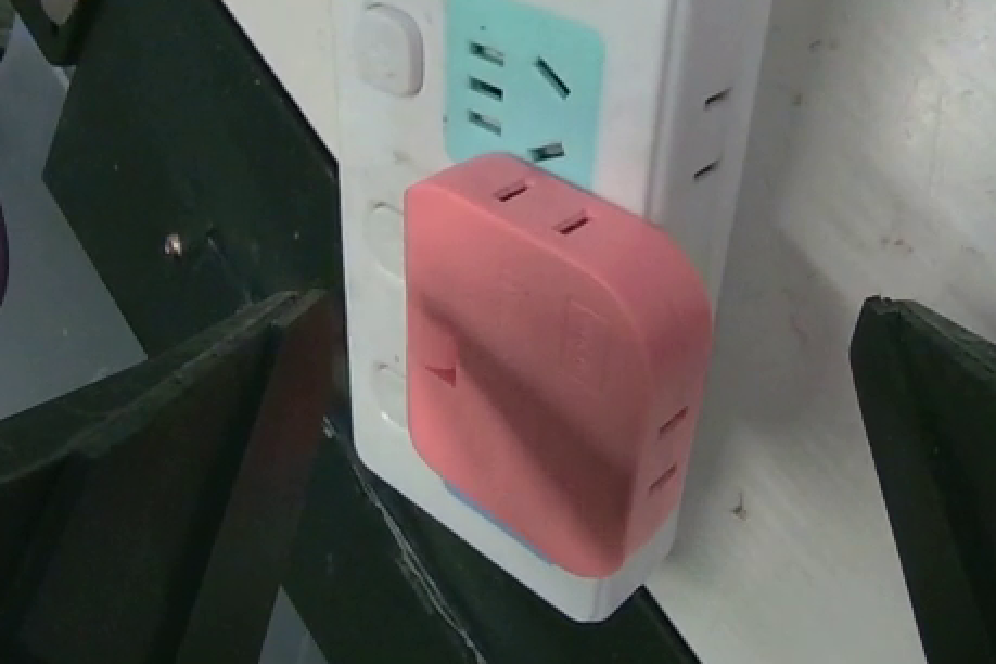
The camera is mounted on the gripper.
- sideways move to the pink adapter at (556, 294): Left by 5 mm
